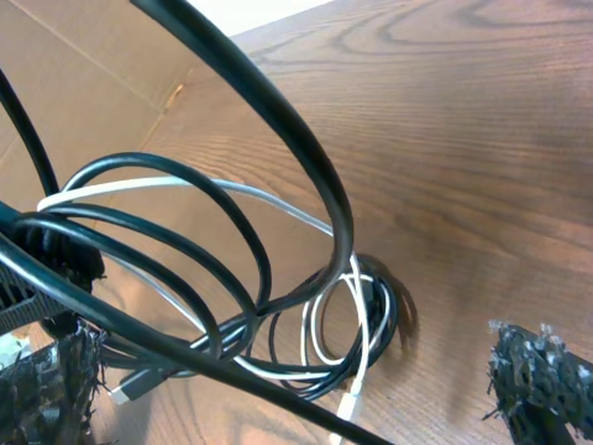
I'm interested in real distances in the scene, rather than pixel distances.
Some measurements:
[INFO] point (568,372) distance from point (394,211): 286 mm
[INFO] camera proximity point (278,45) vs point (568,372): point (568,372)
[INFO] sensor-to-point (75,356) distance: 85 mm
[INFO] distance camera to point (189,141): 759 mm
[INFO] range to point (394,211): 356 mm
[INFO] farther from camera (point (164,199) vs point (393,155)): point (164,199)
